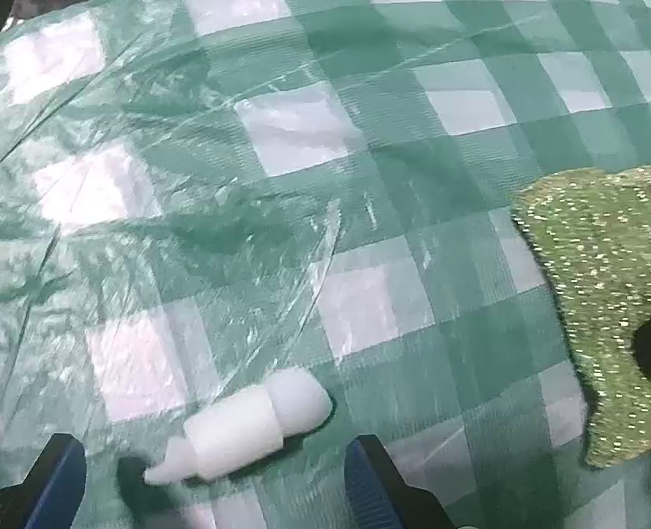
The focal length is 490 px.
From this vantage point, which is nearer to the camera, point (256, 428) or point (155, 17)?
point (256, 428)

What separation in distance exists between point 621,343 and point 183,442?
148 millimetres

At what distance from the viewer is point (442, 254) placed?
15.7 cm

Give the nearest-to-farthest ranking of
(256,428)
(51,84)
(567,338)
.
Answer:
(256,428), (51,84), (567,338)

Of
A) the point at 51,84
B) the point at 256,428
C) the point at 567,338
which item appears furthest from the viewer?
the point at 567,338

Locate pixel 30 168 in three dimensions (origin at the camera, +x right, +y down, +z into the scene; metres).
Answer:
(-0.094, -0.034, 0.134)

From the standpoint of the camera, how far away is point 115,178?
5.49 inches

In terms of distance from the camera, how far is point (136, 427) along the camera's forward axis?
12.6 cm

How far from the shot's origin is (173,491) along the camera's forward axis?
125mm

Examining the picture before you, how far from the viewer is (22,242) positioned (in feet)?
0.424

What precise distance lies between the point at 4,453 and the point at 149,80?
13.2cm

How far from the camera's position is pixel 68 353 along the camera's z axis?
12.6 cm

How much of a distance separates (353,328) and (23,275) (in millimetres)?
104

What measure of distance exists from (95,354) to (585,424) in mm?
174

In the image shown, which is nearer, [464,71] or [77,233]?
[77,233]

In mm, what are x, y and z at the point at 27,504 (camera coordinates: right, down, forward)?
(-55, 46, 70)

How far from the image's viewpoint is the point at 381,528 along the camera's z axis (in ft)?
0.293

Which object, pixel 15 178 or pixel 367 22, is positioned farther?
pixel 367 22

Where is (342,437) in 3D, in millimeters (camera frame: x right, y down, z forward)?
(7, 51, 139)

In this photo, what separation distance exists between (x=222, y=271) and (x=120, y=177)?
0.045 meters

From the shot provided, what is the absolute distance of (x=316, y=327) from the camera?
14.4cm

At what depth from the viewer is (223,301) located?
0.139 m

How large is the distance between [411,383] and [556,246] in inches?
2.81
